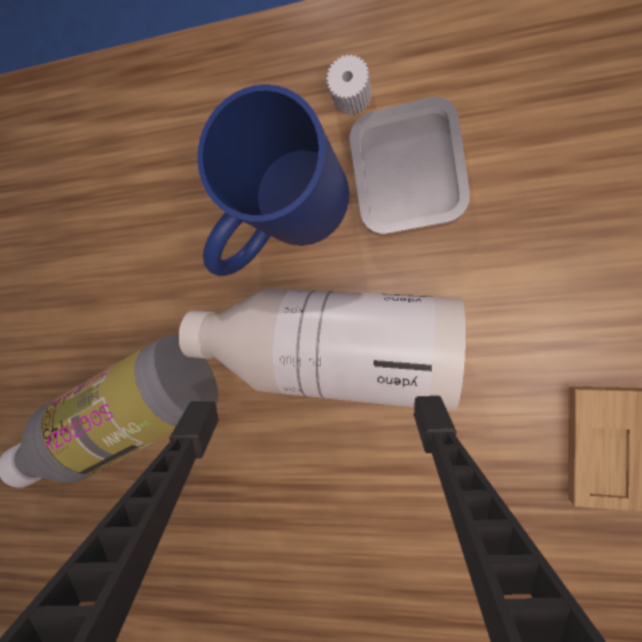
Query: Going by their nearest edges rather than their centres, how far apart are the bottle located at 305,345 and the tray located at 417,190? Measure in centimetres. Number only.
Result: 4
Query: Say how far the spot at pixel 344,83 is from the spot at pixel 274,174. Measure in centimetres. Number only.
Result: 7
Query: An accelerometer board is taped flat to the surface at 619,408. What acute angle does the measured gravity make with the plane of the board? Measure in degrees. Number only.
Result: 90
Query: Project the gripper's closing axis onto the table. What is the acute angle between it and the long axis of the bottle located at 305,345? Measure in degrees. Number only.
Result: 5
